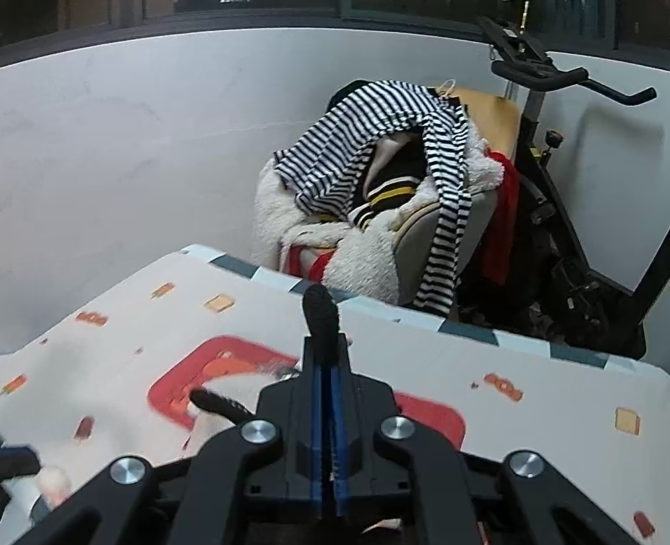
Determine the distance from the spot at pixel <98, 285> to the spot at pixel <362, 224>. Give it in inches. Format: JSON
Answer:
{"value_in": 36.0}
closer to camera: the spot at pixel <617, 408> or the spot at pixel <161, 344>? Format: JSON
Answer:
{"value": "spot at pixel <617, 408>"}
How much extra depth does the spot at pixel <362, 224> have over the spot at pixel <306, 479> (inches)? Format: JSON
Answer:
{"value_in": 34.0}
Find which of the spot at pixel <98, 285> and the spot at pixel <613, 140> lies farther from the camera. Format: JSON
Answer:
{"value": "spot at pixel <98, 285>"}
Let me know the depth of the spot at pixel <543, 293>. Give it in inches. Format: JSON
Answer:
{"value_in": 44.4}
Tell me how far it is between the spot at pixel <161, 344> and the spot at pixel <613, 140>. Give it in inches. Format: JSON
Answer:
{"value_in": 52.8}
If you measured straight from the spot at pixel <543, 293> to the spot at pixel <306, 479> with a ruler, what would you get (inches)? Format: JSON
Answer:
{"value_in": 48.4}
